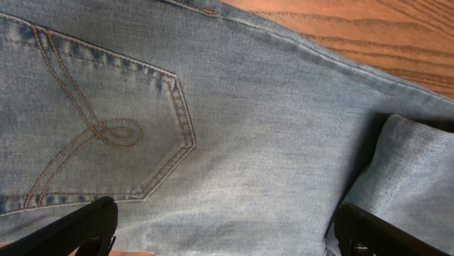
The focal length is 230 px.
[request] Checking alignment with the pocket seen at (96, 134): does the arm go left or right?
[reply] Should be left.
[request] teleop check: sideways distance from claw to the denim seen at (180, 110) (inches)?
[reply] For the denim seen at (180, 110): 1.5in to the left.
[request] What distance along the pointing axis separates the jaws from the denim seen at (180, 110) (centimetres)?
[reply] Estimated 10.8cm.
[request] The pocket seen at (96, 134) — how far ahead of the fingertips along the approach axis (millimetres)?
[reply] Looks like 94mm.
